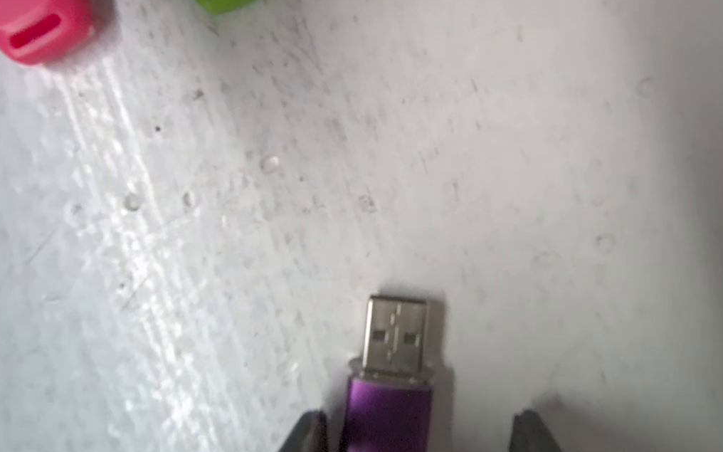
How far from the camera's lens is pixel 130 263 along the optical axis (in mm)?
107

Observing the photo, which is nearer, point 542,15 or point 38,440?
point 542,15

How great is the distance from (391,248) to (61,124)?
0.07 metres

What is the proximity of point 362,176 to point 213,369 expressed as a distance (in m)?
0.05

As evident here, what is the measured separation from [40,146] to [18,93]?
11 mm

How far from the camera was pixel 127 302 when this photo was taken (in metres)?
0.11

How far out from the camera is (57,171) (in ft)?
0.35

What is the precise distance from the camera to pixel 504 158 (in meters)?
0.10

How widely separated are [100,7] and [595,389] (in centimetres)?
12.7

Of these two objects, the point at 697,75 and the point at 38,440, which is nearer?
the point at 697,75

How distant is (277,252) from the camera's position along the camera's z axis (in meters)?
0.10

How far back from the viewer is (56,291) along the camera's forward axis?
0.11 metres

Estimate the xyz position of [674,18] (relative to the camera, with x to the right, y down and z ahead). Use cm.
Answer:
(6.6, -4.0, 9.0)

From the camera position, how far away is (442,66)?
0.10 metres

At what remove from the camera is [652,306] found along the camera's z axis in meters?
0.10

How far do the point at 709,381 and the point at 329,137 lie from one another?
0.09 m

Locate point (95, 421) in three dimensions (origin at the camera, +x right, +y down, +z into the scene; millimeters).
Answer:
(-54, 36, 111)

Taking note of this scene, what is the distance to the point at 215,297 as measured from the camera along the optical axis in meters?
0.11

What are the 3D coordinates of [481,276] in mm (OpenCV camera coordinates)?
(25, 10, 99)
